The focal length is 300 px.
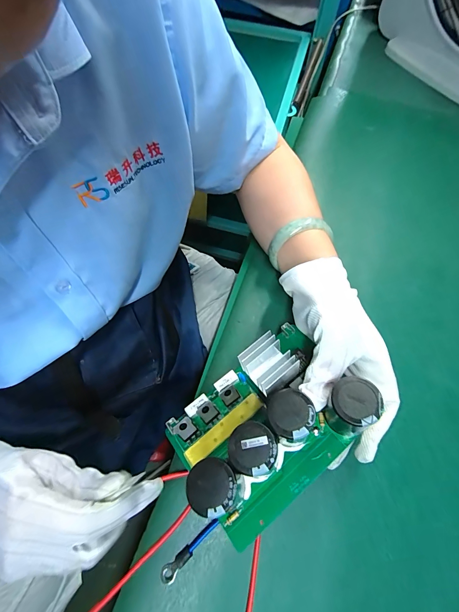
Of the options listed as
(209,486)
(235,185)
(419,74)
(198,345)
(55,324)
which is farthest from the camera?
(419,74)

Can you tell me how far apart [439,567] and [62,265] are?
15.95 inches

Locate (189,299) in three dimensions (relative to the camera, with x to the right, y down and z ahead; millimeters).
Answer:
(-58, -10, 433)

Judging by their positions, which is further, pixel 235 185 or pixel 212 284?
pixel 212 284

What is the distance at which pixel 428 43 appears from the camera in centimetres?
48.7

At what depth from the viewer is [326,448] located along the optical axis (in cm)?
24.5

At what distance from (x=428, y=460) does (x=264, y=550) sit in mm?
173

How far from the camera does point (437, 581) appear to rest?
9.70 inches

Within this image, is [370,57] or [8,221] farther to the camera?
[370,57]

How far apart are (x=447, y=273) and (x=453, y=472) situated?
0.22 metres

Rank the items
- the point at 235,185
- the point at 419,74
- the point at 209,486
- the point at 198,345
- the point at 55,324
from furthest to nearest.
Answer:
the point at 419,74, the point at 198,345, the point at 235,185, the point at 55,324, the point at 209,486

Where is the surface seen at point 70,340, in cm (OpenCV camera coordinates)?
(-14.8, 3.3, 28.0)

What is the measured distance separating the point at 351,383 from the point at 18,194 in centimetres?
27.3

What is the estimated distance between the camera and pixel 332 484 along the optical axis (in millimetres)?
270

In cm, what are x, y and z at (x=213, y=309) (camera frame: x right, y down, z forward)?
(-2.3, 0.4, 43.2)

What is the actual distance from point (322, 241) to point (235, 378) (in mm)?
155

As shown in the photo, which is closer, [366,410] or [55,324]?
[366,410]

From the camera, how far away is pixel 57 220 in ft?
0.77

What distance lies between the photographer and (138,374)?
404mm

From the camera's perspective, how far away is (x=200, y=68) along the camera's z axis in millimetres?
239

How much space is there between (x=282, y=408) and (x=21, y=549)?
0.18 metres

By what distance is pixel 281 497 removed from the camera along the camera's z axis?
9.22 inches

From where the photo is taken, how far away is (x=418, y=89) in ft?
1.65
